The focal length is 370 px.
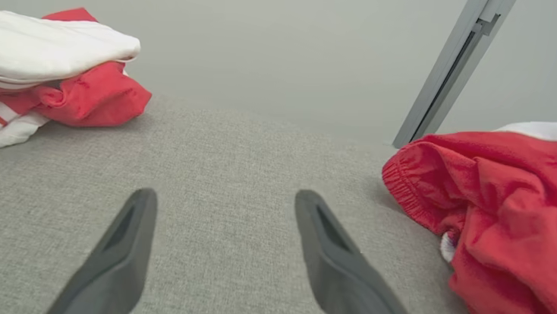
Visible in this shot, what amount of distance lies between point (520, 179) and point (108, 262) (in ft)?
0.77

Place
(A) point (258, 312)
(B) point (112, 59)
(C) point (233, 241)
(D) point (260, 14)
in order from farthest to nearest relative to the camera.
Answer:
(D) point (260, 14) → (B) point (112, 59) → (C) point (233, 241) → (A) point (258, 312)

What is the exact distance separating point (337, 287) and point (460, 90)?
0.71 m

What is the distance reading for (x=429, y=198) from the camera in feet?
0.95

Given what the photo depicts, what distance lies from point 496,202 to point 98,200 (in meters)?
0.24

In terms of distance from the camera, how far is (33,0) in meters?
0.64

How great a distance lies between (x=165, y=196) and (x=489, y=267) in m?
0.19

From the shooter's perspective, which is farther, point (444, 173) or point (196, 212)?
point (444, 173)

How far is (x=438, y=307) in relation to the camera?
0.739 feet

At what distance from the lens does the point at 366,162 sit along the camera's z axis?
0.37 metres

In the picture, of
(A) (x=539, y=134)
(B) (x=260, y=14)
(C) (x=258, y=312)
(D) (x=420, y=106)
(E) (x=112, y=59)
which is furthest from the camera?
(D) (x=420, y=106)

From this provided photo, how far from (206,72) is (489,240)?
586mm

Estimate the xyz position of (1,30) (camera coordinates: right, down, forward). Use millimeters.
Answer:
(-190, -88, 239)

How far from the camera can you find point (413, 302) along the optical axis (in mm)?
223

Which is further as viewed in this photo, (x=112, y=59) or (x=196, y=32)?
(x=196, y=32)

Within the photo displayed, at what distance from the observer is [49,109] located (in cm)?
25.3

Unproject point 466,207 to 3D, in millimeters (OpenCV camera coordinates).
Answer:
(131, 36, 273)

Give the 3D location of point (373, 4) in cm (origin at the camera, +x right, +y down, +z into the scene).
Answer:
(15.2, -24.4, 63.1)

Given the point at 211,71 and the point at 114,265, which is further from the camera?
the point at 211,71

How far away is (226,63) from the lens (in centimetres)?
68.9

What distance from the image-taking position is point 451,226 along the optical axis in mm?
268

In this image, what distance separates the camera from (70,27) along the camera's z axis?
0.983ft

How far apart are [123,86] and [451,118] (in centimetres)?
62.3
